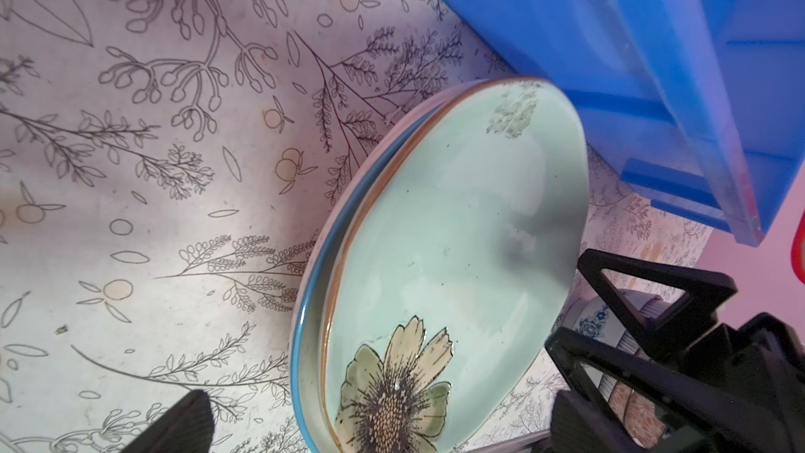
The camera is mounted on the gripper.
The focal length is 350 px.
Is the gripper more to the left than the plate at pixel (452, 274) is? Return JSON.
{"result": true}
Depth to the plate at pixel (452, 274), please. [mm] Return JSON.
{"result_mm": 187}
